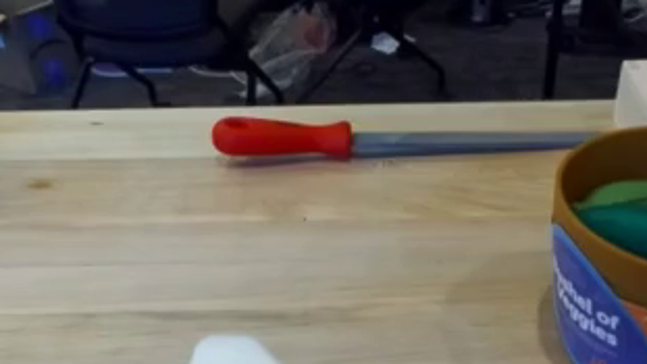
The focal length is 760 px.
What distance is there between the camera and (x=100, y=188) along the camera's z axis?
57.3cm

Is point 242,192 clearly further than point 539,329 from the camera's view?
Yes

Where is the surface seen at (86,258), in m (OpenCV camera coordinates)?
(-0.151, 0.050, 0.500)

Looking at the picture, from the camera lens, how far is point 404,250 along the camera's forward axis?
484mm

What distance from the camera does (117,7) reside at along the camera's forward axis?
6.259 ft

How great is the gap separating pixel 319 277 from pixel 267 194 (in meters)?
0.107

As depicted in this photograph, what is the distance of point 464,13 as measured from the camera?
3283 mm

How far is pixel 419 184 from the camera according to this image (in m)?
0.552

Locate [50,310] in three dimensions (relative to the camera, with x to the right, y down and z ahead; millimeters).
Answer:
(-159, 77, 457)

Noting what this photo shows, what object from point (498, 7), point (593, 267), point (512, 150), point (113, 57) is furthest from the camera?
point (498, 7)

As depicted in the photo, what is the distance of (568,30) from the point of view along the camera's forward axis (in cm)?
309.1

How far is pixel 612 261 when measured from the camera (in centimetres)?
31.4

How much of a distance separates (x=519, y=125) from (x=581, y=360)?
0.290 m

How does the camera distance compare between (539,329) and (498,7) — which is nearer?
(539,329)

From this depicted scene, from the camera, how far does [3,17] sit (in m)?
2.737

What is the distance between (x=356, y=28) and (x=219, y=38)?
3.486 ft

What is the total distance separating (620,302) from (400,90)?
2.430m

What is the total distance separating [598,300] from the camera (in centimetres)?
33.2

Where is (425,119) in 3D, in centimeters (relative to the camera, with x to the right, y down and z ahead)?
(8.7, -5.2, 63.9)

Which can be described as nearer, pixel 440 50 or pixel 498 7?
pixel 440 50

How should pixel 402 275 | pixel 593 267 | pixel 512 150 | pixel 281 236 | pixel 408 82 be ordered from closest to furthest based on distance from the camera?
pixel 593 267
pixel 402 275
pixel 281 236
pixel 512 150
pixel 408 82

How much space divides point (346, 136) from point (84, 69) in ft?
5.774

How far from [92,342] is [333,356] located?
0.448 feet
